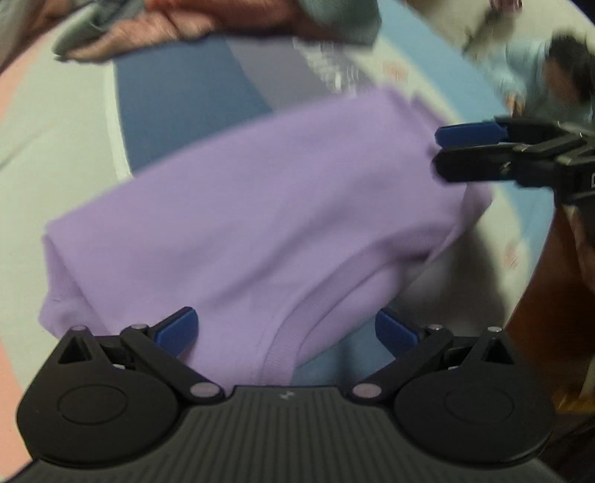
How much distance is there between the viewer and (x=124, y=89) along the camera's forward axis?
278mm

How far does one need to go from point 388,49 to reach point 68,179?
583mm

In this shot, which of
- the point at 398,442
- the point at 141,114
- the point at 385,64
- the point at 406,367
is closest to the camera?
the point at 398,442

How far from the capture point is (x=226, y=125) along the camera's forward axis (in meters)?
0.283

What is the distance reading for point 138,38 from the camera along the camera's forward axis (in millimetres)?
276

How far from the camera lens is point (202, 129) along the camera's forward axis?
279mm

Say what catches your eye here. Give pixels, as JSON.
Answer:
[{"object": "folded purple shirt", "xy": [238, 208]}, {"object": "bedsheet", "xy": [56, 149]}]

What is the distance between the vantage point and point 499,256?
0.990 feet

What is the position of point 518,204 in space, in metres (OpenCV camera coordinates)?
(0.407, -0.069, 0.344)

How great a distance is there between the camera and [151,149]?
26.4cm

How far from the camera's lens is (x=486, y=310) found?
275mm

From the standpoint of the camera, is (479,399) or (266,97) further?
(266,97)

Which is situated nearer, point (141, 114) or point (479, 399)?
point (479, 399)

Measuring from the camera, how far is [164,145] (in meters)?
0.268

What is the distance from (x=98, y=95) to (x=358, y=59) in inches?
16.21

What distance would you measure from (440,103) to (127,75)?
1.679 feet

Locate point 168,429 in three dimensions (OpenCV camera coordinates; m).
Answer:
(-0.024, 0.038, 0.043)

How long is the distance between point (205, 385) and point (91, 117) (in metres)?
0.385
